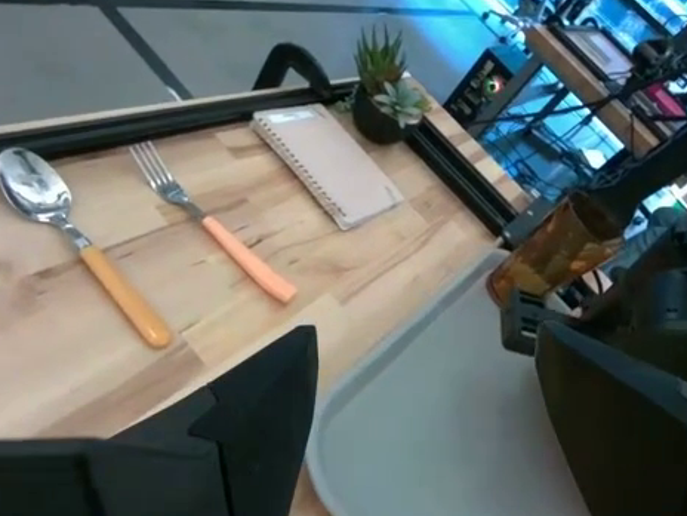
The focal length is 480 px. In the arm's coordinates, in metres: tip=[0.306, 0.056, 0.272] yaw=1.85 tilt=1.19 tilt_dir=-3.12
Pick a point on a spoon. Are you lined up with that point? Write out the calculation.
Spoon: pixel (33, 187)
Where the gripper would land, going straight down: below the image
Gap right in the image ≈ -0.164 m
Gap up in the image ≈ 0.233 m
Image right, in the arm's axes = (cos(yaw), sin(yaw)) = (cos(1.85), sin(1.85)) = (-0.276, 0.961)
Image up, in the arm's axes = (-sin(yaw), cos(yaw)) = (-0.961, -0.276)
Move = gap right × image right + gap up × image up = -0.164 × (-0.276, 0.961) + 0.233 × (-0.961, -0.276) = (-0.179, -0.222) m
New position = tip + move = (0.306, 0.056) + (-0.179, -0.222) = (0.127, -0.166) m
Distance to move = √((-0.179)² + (-0.222)²) = 0.285 m
Lined up (within 0.02 m)? 0.285 ≥ 0.02, so no
